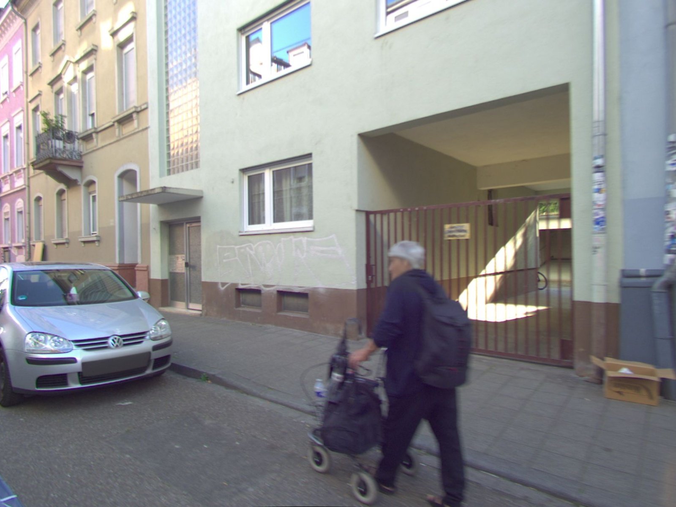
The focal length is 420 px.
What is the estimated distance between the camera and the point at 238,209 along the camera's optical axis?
8300 millimetres

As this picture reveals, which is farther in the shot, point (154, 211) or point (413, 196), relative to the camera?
point (154, 211)

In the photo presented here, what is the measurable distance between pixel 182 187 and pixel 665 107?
8.52 metres

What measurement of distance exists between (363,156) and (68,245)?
12242mm

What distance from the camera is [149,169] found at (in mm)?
10390

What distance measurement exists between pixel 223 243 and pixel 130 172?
4962mm

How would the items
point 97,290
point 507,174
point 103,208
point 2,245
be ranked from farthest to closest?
point 2,245
point 103,208
point 507,174
point 97,290

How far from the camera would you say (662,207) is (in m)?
4.34

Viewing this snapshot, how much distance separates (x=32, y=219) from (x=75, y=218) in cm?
472

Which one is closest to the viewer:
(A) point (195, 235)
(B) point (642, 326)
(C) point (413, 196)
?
(B) point (642, 326)

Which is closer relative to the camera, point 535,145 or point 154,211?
point 535,145

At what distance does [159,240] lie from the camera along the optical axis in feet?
33.5

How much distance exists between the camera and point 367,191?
669cm

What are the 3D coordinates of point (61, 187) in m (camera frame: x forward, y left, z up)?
(14.31, 9.83, 2.26)

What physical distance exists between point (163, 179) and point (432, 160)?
628 cm

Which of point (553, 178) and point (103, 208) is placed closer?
point (553, 178)

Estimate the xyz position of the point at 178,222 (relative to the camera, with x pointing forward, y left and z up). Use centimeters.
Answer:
(1003, 388, 74)

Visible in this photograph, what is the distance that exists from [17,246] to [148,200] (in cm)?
1241

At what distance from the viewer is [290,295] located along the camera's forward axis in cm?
765

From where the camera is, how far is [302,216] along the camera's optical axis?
307 inches

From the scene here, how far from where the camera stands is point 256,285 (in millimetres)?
7995

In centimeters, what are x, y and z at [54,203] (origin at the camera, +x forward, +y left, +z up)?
(1475, 1039, 177)

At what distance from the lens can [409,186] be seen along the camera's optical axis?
306 inches
